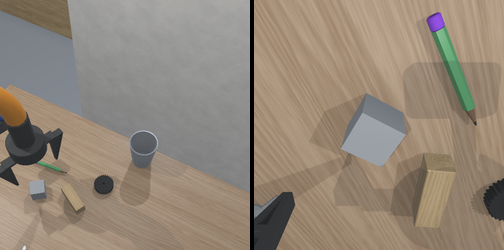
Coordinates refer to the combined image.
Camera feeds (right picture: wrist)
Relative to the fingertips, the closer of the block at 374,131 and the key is the block.
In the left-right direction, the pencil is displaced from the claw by 4.1 cm right.
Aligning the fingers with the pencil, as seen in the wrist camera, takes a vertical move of 4.9 cm up.
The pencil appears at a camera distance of 16.7 cm.
